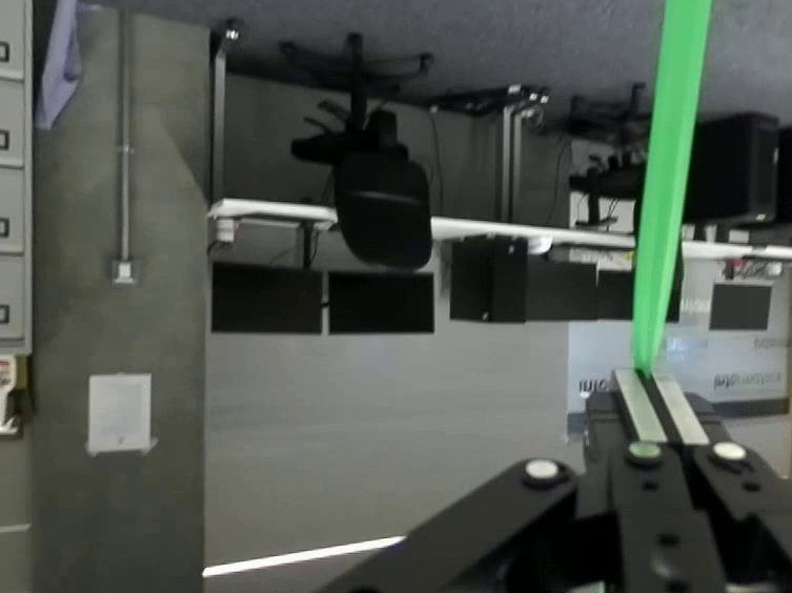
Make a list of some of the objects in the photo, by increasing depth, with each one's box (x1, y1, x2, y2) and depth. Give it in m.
black office chair: [281, 34, 432, 270]; 2.916 m
black computer monitor: [211, 263, 323, 334]; 3.154 m
black computer monitor: [327, 272, 434, 334]; 3.442 m
black computer tower: [684, 114, 778, 227]; 3.862 m
black computer monitor: [709, 284, 772, 331]; 4.969 m

